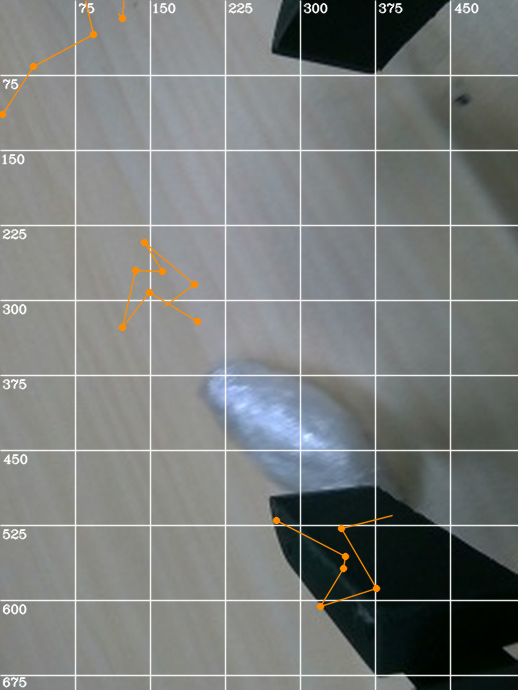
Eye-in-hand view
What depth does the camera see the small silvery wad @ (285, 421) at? 11.9cm
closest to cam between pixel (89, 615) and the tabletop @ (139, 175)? the tabletop @ (139, 175)
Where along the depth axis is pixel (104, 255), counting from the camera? 16.5cm
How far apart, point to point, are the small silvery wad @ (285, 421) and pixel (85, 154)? 12.2cm
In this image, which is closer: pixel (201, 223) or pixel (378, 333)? pixel (378, 333)
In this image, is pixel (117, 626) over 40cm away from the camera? no
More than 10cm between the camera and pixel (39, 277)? yes
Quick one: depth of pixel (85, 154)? 16.6cm
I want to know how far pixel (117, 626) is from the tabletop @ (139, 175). 16.7cm
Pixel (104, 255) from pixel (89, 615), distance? 14.4cm
